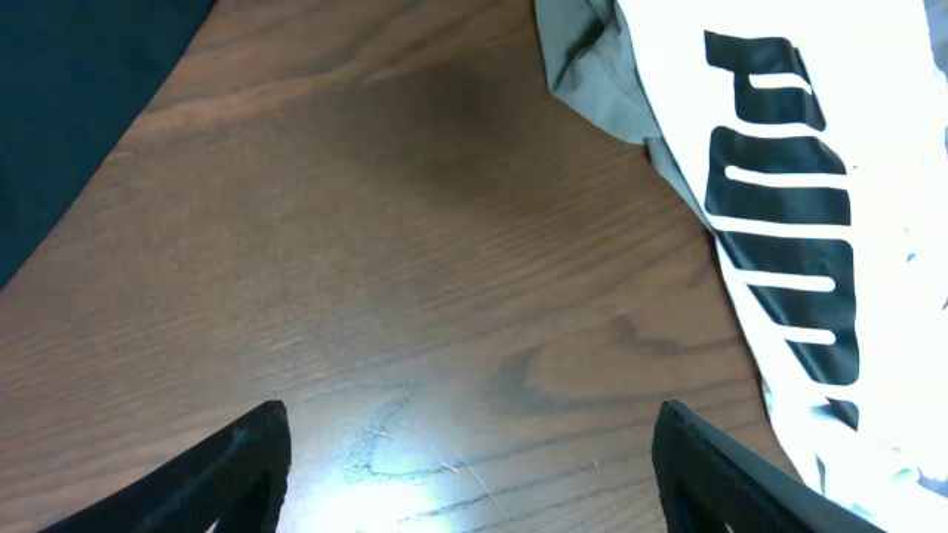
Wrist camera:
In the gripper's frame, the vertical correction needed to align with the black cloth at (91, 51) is 7 cm up.
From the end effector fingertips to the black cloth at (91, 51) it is 33 cm.
